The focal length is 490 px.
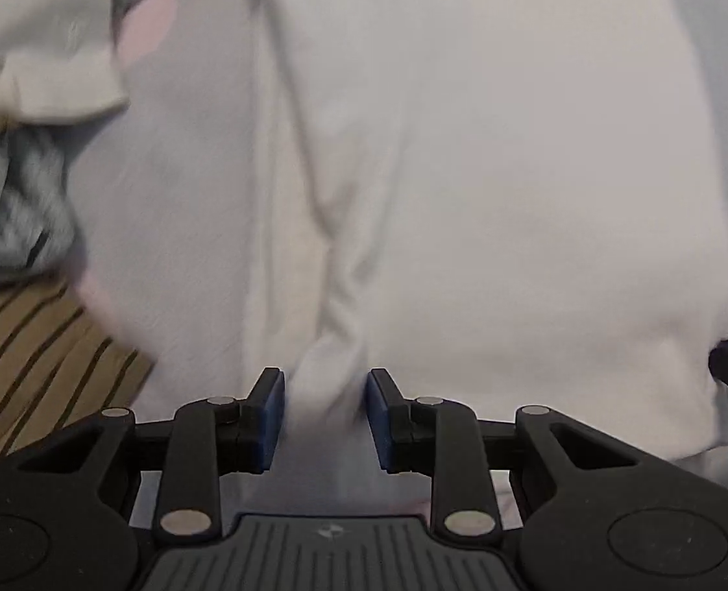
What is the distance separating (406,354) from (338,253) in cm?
4.4

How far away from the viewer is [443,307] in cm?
18.4

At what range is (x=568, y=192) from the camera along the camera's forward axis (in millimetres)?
204

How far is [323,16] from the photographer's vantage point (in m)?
0.182

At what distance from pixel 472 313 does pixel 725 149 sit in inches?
9.22

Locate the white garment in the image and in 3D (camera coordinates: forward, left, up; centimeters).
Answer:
(489, 126), at (20.1, -5.6, 7.4)

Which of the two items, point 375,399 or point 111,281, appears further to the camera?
point 111,281

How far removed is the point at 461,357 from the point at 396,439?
0.086 metres

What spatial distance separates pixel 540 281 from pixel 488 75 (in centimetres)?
9.8

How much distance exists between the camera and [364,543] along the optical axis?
2.32 inches

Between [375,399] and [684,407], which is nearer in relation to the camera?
[375,399]

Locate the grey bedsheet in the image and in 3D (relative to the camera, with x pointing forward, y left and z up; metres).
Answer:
[171, 145], at (0.179, 0.078, 0.060)

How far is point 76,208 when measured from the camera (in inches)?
6.65

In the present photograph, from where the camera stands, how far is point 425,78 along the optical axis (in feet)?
0.650

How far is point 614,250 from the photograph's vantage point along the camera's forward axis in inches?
8.03

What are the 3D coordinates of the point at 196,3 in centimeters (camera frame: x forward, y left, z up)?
(18.4, 7.5, 13.3)

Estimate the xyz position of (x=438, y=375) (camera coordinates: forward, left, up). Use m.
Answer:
(0.180, -0.028, -0.030)

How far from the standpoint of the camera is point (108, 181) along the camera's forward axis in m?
0.173
